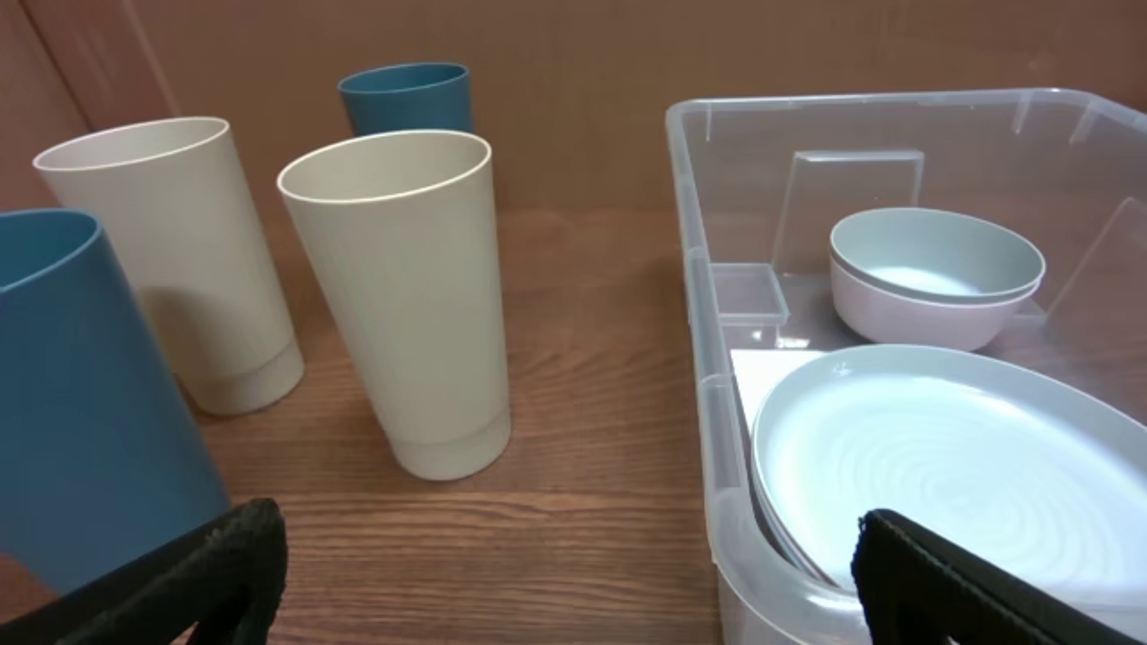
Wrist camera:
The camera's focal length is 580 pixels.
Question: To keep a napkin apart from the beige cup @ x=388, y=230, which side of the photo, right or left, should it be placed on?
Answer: Right

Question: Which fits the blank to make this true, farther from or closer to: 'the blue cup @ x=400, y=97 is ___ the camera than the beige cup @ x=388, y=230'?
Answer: Farther from

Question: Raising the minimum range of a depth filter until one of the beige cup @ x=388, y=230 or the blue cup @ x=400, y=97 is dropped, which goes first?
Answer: The beige cup

